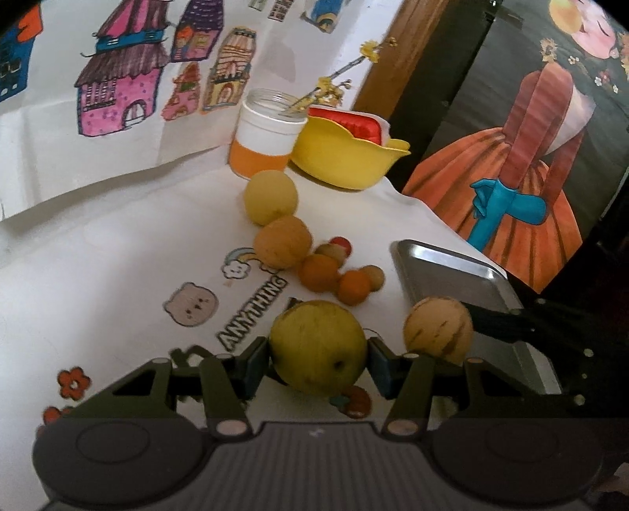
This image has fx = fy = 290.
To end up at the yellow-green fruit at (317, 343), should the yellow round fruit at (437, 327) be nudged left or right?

left

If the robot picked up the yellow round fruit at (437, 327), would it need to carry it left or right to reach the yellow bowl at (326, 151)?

left

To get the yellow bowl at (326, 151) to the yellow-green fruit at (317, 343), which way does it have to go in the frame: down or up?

down

